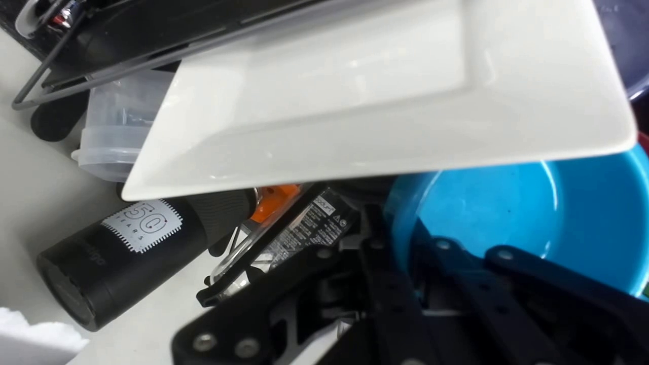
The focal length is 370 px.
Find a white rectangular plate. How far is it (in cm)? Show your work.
Pixel: (355, 116)
Edges: (161, 108), (613, 63)
Apparent size = sqrt((613 - 161)^2 + (108 - 63)^2) = 454 px
Real size ≈ 18.4 cm
Distance = focal length * real size / apparent size = 370 * 18.4 / 454 = 15.0 cm
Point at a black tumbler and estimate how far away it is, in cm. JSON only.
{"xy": [147, 248], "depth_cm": 30.6}
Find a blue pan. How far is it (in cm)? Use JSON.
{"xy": [487, 208], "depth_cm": 18.8}
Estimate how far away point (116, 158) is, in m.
0.23
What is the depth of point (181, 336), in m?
0.08
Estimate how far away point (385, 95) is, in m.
0.14
